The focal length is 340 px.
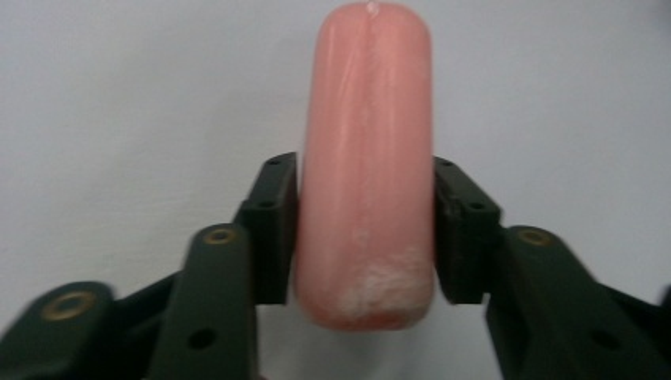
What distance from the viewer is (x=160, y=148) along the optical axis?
0.124m

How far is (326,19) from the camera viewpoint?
99mm

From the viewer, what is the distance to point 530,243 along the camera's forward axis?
0.071 metres

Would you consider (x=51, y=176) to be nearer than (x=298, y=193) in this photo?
No

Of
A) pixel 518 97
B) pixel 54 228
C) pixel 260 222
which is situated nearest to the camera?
pixel 260 222

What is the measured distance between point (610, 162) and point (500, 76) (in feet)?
0.185

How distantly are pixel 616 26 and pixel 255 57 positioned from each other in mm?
164

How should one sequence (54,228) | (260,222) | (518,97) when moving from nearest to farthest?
(260,222) → (54,228) → (518,97)

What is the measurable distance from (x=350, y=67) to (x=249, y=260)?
0.056 m

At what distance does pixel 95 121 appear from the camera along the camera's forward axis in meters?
0.124

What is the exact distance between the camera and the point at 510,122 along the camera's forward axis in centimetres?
13.9

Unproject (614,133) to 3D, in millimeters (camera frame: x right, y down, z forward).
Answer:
(118, -23, 142)

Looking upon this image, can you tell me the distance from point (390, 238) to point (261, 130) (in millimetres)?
72

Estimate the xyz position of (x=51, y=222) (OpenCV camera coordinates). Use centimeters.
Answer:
(-9.5, 1.1, 11.4)

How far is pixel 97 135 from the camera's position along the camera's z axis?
4.85 inches

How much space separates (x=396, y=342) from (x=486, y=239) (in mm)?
59

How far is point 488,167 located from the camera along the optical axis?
0.134 m

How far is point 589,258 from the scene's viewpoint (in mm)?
128

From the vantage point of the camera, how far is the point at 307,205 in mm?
87

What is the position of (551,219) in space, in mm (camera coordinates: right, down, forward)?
(84, 12, 131)

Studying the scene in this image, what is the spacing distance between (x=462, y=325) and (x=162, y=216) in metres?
0.111

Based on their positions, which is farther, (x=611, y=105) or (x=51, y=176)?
(x=611, y=105)
